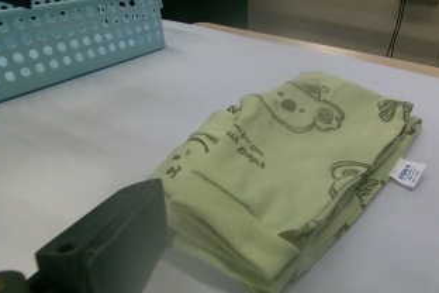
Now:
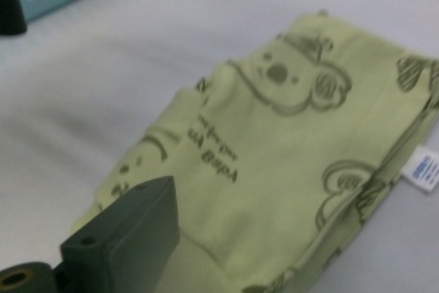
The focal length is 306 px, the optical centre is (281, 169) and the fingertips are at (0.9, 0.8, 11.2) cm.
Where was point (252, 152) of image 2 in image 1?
[274, 153]
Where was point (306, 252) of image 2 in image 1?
[324, 212]
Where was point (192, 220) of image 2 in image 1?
[235, 186]
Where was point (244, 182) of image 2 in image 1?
[270, 170]
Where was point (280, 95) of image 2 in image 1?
[292, 119]
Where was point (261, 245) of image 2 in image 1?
[288, 208]
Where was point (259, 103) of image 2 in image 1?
[277, 123]
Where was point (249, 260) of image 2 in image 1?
[279, 217]
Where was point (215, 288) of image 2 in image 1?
[256, 232]
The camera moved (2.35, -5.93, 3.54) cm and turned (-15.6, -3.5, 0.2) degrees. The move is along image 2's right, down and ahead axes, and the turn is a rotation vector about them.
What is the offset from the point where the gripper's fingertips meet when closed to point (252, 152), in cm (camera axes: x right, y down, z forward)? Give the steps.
In image 1: (274, 153)
Lens distortion: small
With the camera's turn undone = (274, 153) rotated by (15.6, 3.5, -0.2) degrees = (293, 66)
Disparity in y = 66 - 152 = -86 px
Pixels from centre = 66 - 169 = -103 px
Depth = (focal length * move down - pixels from centre * move ahead) / disparity = (306 * (-5.93) - (-103) * 3.54) / (-86) = (-1814.58 - (-364.62)) / (-86) = -1449.96 / (-86) = 16.9 cm
Right of the camera = (x - centre x) * depth / focal length = (252 - 281) * 16.9 / 306 = -1.6 cm
Down from the camera = (y - centre y) * depth / focal length = (152 - 169) * 16.9 / 306 = -0.9 cm
Offset = (right, down, depth) - fingertips = (-1.6, -0.9, 16.9) - (0.9, 0.8, 11.2) = (-2.5, -1.7, 5.7) cm
Is that point where the fingertips would close? no
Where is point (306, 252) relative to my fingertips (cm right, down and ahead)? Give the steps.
In image 1: (324, 212)
Lens distortion: small
With the camera's turn undone = (324, 212) rotated by (15.6, 3.5, -0.2) degrees = (343, 128)
Disparity in y = 128 - 252 = -124 px
Pixels from centre = 128 - 169 = -41 px
Depth = (focal length * move down - pixels from centre * move ahead) / disparity = (306 * (-5.93) - (-41) * 3.54) / (-124) = (-1814.58 - (-145.14)) / (-124) = -1669.44 / (-124) = 13.5 cm
Right of the camera = (x - centre x) * depth / focal length = (306 - 281) * 13.5 / 306 = 1.1 cm
Down from the camera = (y - centre y) * depth / focal length = (252 - 169) * 13.5 / 306 = 3.7 cm
Offset = (right, down, depth) - fingertips = (1.1, 3.7, 13.5) - (0.9, 0.8, 11.2) = (0.2, 2.9, 2.3) cm
Is that point where the fingertips would close? no
